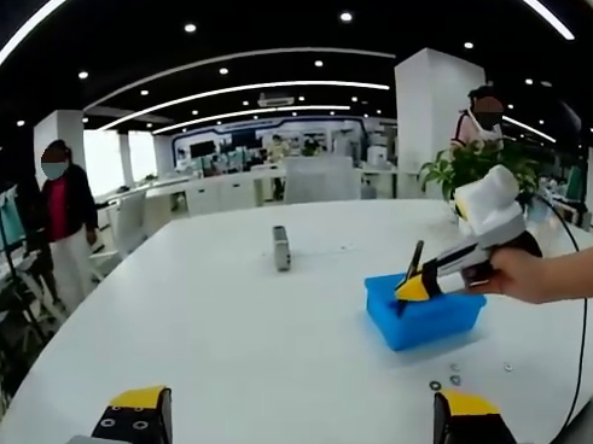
Find the real distance, not the image one, between the table at (231, 329) and the spot at (376, 182).
1. 72.3 inches
2. 150.1 inches
2
If you measured from the camera, would the table at (231, 329) or the spot at (376, 182) be closer?
1. the table at (231, 329)
2. the spot at (376, 182)
1
How far off is the spot at (330, 367) from whoever took this picture?
1. 7.4 inches
2. 10.9 inches
3. 16.0 inches
2
The spot at (227, 272) is how far from the camera?
1. 21.9 inches
2. 13.3 inches
1
Could you figure out which of the spot at (279, 282) and the spot at (149, 405) is farther away?
1. the spot at (279, 282)
2. the spot at (149, 405)
1
